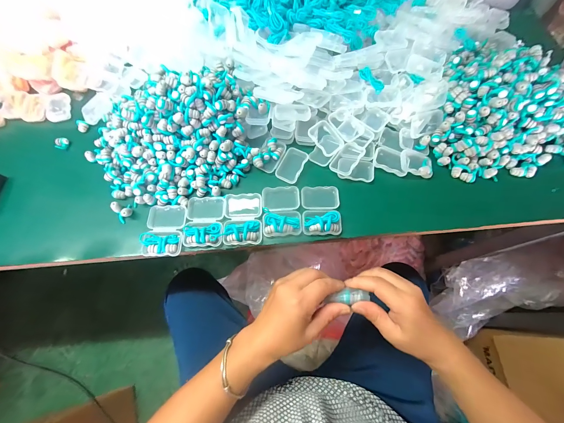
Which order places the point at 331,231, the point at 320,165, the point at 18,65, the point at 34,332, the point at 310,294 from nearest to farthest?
the point at 310,294, the point at 331,231, the point at 320,165, the point at 18,65, the point at 34,332

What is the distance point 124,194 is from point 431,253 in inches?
41.15

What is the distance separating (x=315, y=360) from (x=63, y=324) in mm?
1137

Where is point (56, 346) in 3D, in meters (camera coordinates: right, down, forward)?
(-0.925, 0.556, 1.024)

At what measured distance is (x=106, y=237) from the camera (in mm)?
374

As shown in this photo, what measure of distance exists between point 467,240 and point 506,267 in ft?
1.412

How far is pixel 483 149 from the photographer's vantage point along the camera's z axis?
0.372m

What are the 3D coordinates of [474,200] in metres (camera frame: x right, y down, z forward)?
(0.296, -0.016, 0.384)

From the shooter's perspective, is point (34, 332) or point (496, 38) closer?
point (496, 38)

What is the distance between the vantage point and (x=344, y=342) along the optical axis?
0.489 meters

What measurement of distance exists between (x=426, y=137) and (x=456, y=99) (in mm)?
66

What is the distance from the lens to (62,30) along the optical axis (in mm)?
478

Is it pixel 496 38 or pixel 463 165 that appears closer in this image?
pixel 463 165

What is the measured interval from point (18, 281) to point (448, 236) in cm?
170.1

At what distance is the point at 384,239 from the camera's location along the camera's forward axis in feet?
3.105

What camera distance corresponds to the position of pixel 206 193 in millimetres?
392

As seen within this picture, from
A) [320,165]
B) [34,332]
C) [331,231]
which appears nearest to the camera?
[331,231]

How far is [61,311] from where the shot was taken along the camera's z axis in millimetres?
1036

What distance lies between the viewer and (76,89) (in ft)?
1.485

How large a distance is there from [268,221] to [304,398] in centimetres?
24.1

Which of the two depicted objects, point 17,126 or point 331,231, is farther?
point 17,126

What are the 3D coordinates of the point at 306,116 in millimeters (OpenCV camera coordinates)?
(39, -149, 390)

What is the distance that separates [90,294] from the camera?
1.098m
